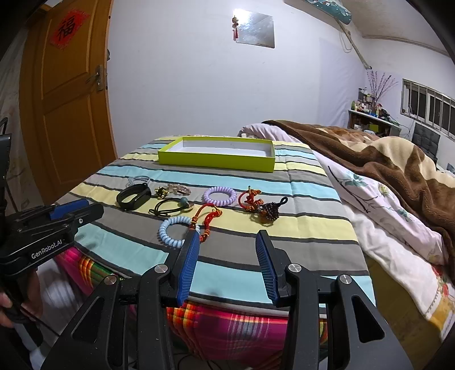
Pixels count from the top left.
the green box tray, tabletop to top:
0.034 m
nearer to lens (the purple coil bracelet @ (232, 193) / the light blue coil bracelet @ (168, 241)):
the light blue coil bracelet
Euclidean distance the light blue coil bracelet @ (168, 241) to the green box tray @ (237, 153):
0.337 m
